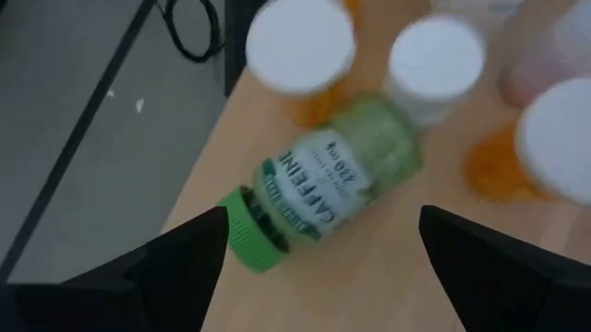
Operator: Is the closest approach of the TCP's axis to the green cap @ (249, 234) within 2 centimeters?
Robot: no
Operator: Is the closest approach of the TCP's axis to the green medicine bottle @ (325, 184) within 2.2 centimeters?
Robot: yes
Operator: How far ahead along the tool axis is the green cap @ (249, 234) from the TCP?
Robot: 1.2 centimeters or so.
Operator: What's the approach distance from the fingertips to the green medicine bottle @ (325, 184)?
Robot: 1.2 centimeters forward.
